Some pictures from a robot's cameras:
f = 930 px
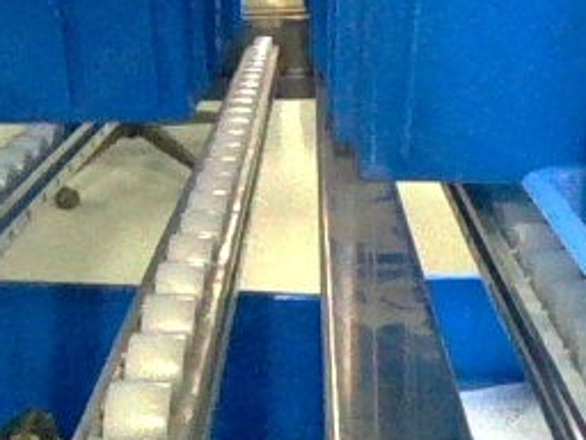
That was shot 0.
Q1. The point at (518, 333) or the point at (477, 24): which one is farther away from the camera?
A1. The point at (477, 24)

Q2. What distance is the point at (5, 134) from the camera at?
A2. 29.0 inches

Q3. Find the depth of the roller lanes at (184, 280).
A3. 16.3 inches

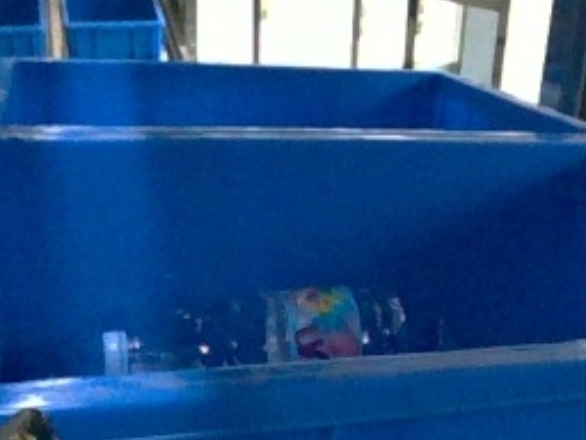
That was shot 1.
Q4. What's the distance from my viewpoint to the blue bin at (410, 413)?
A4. 11.2 inches

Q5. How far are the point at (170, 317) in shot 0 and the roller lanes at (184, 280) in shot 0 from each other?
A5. 1.2 inches

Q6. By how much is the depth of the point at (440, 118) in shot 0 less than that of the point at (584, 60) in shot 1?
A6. 14.7 inches

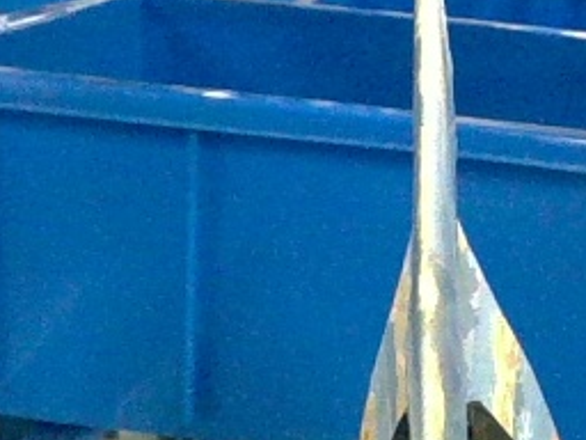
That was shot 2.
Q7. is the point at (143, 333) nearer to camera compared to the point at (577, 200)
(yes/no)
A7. No

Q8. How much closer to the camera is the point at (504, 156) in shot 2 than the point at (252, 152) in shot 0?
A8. 11.5 inches

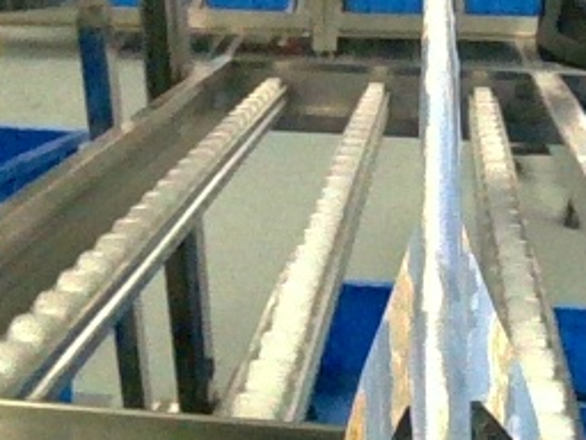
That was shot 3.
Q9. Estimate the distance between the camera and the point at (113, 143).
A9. 36.3 inches

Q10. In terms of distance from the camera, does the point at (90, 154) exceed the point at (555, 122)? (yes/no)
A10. No

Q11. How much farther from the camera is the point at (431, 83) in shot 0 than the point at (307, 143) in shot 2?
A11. 2.9 inches

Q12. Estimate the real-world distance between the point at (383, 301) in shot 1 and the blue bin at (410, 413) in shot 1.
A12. 13.1 inches

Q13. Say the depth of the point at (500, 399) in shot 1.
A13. 11.5 inches

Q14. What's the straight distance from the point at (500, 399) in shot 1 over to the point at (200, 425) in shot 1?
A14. 3.8 inches

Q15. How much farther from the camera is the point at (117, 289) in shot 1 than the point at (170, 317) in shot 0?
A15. 9.2 inches

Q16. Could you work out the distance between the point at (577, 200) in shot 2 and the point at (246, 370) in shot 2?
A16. 6.5 inches

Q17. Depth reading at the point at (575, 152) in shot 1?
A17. 27.0 inches

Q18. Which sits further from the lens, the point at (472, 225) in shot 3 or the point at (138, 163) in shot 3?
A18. The point at (138, 163) in shot 3

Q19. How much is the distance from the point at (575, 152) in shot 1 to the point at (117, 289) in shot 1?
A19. 13.7 inches

